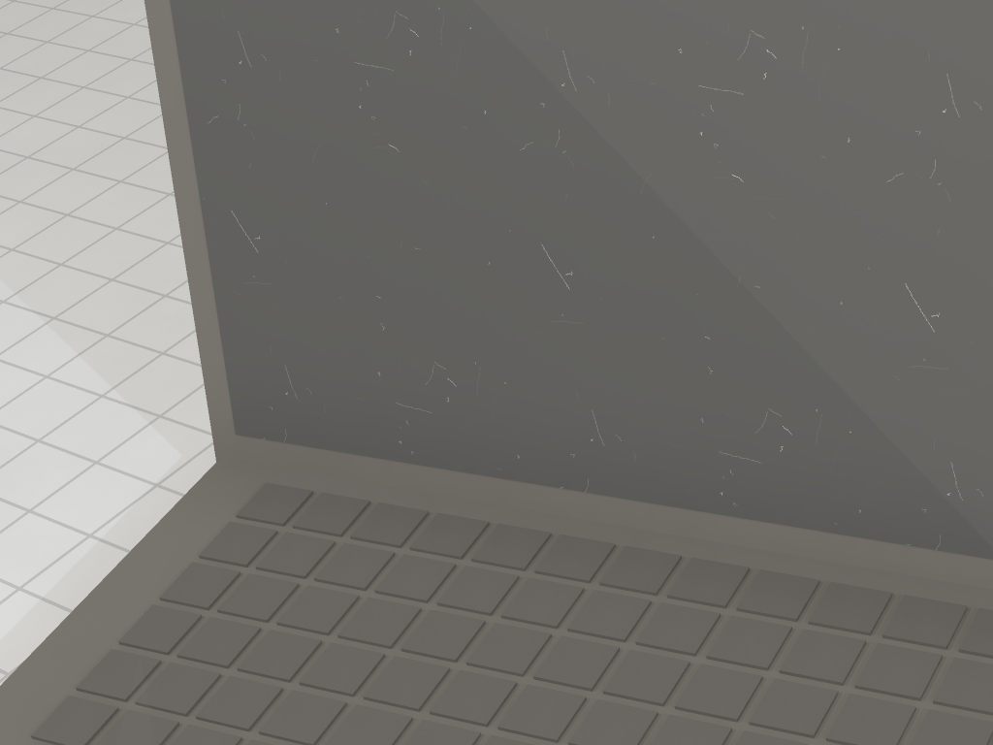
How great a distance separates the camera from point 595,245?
1.863 feet

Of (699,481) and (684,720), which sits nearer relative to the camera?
(684,720)

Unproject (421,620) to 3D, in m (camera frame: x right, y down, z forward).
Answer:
(-0.019, 0.064, 0.580)

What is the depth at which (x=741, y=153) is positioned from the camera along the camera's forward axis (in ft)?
1.76

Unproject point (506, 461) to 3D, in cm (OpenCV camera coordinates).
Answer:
(0.3, 2.4, 60.9)

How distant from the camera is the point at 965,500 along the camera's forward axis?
54.5cm

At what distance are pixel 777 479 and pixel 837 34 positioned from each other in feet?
0.39

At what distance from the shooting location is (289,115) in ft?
1.96

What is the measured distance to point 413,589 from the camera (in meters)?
0.59

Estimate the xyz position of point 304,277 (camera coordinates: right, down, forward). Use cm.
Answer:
(-5.3, -2.6, 61.8)

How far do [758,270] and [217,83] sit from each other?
15.9 cm

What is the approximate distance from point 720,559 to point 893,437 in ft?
0.20

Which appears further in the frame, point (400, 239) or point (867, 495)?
point (400, 239)

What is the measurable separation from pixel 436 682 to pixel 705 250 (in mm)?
125

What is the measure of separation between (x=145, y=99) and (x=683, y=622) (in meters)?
0.44

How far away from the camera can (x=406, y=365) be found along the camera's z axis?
61.3 centimetres

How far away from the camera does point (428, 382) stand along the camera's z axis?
0.61 meters

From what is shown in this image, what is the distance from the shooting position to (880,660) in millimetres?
536

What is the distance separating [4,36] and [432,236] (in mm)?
476

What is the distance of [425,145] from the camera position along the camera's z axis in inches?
22.87

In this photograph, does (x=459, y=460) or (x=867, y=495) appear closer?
(x=867, y=495)
